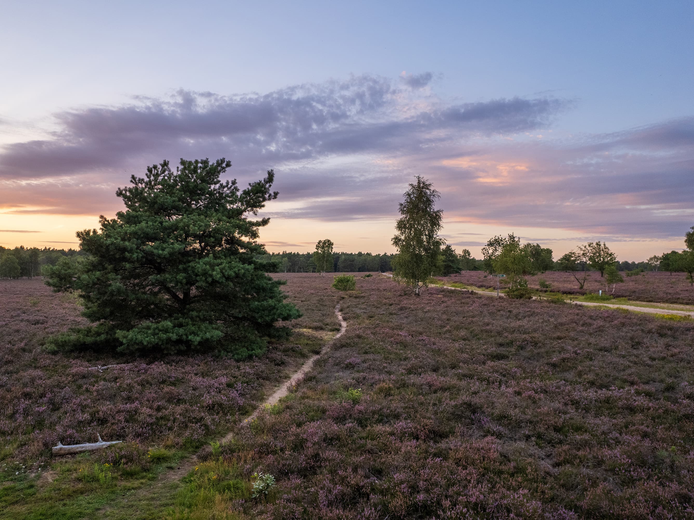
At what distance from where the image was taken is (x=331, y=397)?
11.9 m

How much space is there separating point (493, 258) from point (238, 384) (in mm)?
44156

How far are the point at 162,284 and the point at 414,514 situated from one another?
1411cm

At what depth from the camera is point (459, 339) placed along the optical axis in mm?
21053

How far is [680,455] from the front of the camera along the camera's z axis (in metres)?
7.77

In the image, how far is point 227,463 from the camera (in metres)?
7.60

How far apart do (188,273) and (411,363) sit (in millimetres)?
10702

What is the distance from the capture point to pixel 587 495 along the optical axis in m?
6.39

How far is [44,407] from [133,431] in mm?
3365

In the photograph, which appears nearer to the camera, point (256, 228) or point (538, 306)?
point (256, 228)

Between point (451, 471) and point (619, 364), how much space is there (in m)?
12.6

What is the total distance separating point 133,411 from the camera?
9844 mm

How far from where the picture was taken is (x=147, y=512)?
6111mm

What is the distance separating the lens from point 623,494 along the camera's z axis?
6315 millimetres

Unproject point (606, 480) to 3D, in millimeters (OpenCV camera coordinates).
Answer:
(5167, 4422, 7014)

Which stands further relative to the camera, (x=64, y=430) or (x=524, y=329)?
(x=524, y=329)

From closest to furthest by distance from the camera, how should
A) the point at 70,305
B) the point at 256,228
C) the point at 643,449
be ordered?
the point at 643,449
the point at 256,228
the point at 70,305

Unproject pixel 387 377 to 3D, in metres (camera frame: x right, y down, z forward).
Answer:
(1.62, 4.73, 13.83)

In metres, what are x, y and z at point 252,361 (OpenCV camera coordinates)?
(-4.32, 4.64, 15.44)

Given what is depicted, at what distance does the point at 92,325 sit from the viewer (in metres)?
22.0

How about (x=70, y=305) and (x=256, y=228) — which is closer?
(x=256, y=228)

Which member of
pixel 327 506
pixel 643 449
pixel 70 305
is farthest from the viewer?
pixel 70 305

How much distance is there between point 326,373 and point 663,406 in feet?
37.4
